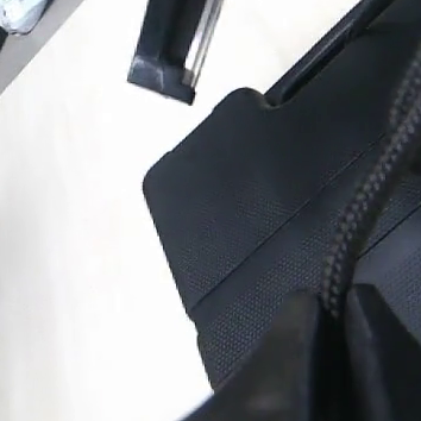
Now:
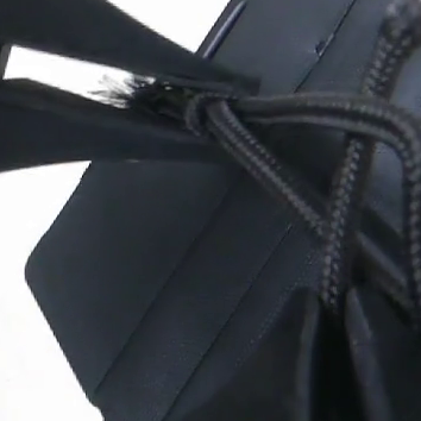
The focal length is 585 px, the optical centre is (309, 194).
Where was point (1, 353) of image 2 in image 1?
[87, 265]
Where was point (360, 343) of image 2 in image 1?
on the gripper
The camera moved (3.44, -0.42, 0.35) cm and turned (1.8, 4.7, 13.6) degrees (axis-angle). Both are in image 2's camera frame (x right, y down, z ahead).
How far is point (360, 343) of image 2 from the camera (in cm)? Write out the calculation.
Match in image 1: it moves with the camera, so can't triangulate
Depth ≈ 9.2 cm
